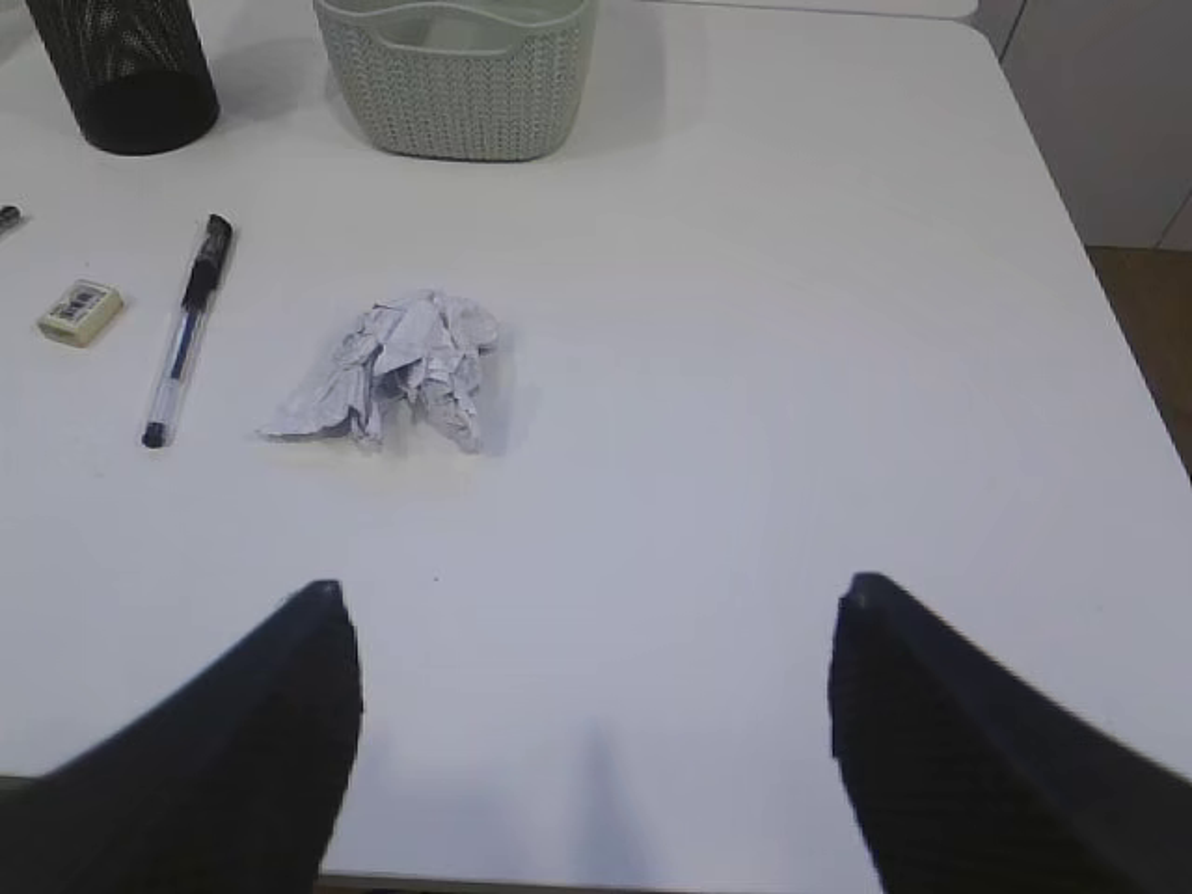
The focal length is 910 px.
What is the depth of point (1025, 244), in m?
0.515
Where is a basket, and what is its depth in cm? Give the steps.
Position in the image: (460, 79)
Endpoints: (338, 81), (583, 81)
Span in the image = 583 - 338 = 245 px
Real span: about 13.5 cm
Distance = focal length * real span / span in the image = 910 * 13.5 / 245 = 50.1 cm
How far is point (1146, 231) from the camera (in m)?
1.536
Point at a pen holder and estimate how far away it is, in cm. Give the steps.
Position in the image: (131, 60)
Endpoints: (61, 87), (200, 44)
Span in the image = sqrt((200 - 61)^2 + (87 - 44)^2) = 145 px
Real span: about 7.8 cm
Distance = focal length * real span / span in the image = 910 * 7.8 / 145 = 49.0 cm
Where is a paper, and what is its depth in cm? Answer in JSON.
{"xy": [412, 349], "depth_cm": 39.3}
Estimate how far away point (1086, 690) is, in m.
0.352
